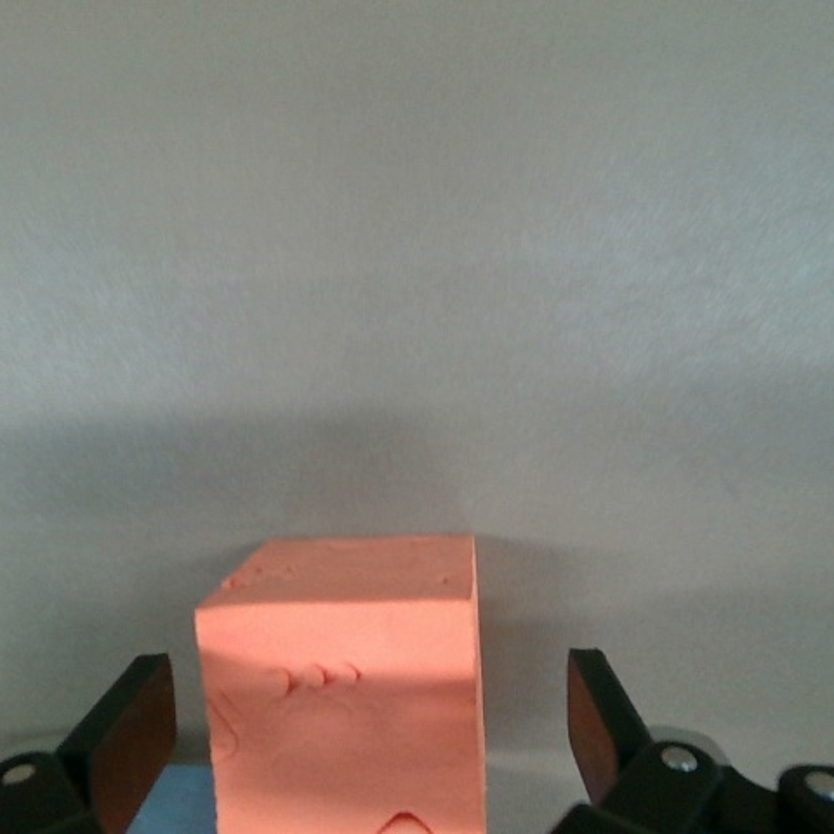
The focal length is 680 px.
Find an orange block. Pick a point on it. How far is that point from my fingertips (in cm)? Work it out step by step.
Where the fingertips would meet: pixel (371, 664), depth ≈ 16.4 cm
Orange block: pixel (339, 655), depth ≈ 13.8 cm
Forward = object depth − fingertip depth = 13.8 − 16.4 = -2.6 cm
Right of the fingertips ≈ -0.5 cm
Down from the fingertips ≈ -1.1 cm
Straight-line distance = √(forward² + right² + down²) = √((-2.6)² + (-0.5)² + (-1.1)²) = 2.9 cm
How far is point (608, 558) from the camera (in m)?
0.198
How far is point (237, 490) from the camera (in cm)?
20.2
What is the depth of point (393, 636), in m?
0.137
